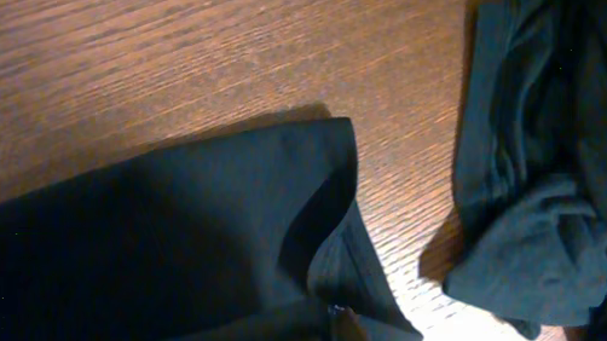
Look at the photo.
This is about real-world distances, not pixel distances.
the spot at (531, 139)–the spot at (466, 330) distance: 10.5 centimetres
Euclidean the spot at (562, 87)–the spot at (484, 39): 4.6 centimetres
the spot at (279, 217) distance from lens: 17.6 centimetres
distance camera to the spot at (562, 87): 19.2 centimetres
